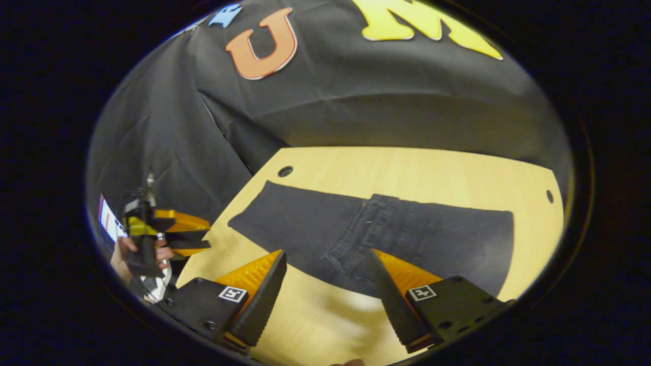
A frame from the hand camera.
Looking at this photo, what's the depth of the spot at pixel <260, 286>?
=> 3.1 in
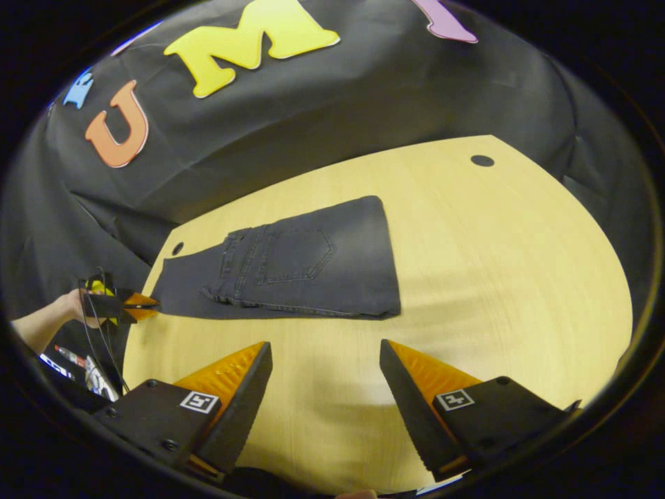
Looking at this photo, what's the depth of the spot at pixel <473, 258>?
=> 10.2 in
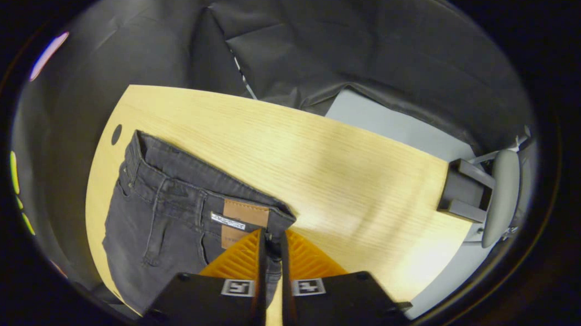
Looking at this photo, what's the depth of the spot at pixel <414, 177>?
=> 5.0 in
